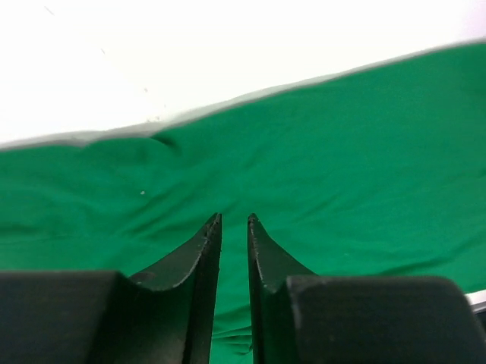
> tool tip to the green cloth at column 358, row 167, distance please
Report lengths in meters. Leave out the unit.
0.122
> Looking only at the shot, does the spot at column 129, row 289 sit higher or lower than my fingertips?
lower
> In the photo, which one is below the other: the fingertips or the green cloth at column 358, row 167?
the fingertips
